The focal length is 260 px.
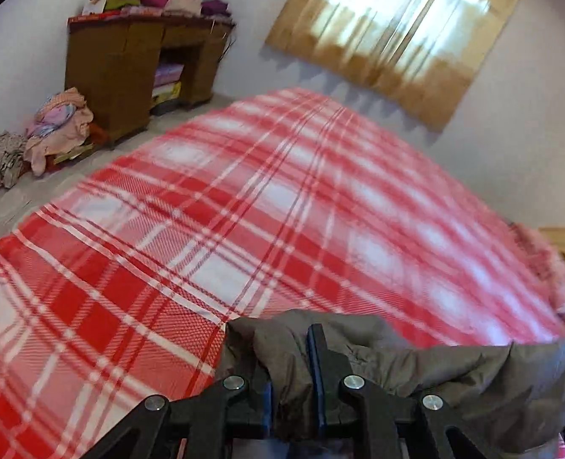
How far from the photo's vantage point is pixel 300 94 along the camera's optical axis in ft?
2.94

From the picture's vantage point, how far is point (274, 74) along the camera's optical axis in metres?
1.76

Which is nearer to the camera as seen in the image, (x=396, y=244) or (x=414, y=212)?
(x=396, y=244)

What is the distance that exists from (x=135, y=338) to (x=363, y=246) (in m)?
0.28

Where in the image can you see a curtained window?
[394, 35]

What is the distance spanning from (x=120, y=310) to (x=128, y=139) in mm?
1484

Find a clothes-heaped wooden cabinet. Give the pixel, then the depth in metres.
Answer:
[135, 69], 1.002 metres

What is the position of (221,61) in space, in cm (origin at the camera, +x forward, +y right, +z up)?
(177.2, -49.9, 139.6)

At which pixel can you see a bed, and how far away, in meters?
(245, 209), 0.295 meters

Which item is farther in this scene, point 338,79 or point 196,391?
point 338,79

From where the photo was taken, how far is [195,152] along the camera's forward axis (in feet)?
1.15

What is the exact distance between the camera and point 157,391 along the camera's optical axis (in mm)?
132

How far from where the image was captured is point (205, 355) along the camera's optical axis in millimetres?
164

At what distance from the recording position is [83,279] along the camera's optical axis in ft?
0.54

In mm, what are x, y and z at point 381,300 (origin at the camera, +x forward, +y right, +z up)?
(275, 114, -79)

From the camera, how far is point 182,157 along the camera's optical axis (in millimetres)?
332

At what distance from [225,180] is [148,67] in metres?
1.30

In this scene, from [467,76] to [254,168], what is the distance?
192.1 cm

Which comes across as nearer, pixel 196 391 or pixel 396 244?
pixel 196 391

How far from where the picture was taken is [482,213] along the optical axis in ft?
2.72
